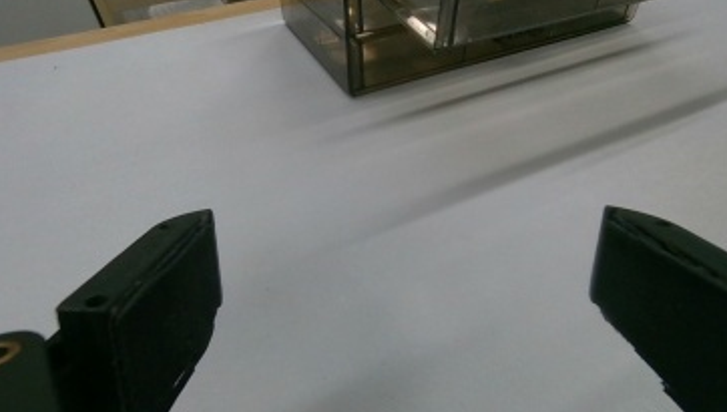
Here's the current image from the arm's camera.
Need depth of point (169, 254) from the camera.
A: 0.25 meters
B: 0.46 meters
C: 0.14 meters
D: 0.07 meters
D
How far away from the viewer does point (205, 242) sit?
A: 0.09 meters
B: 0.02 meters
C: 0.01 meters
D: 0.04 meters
A
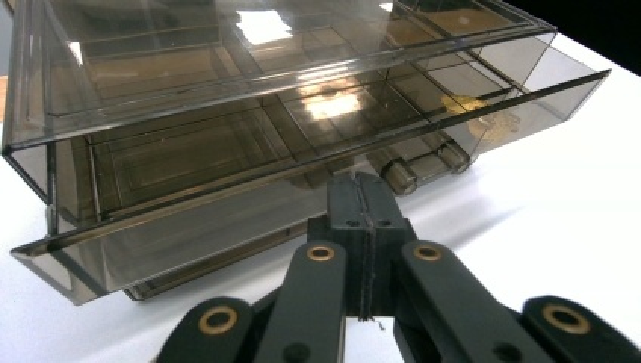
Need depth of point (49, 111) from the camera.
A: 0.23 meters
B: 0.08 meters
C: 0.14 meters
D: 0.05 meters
B
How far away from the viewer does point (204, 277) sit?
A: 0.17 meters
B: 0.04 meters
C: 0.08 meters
A
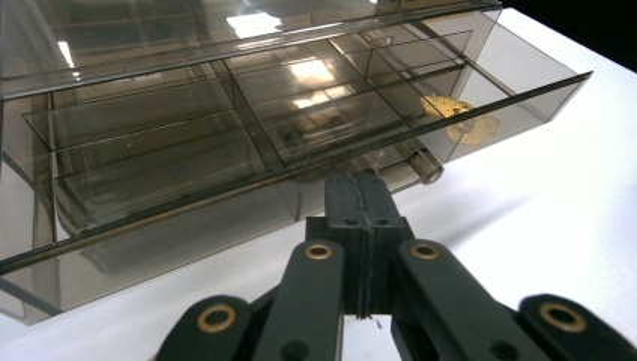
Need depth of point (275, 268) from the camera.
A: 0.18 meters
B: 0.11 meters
A
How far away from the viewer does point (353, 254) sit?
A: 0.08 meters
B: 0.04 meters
A
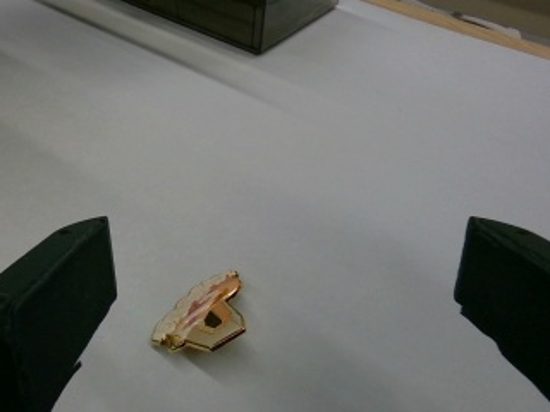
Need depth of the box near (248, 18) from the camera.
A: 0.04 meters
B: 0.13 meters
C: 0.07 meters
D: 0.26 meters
D
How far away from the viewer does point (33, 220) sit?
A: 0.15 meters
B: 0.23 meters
A
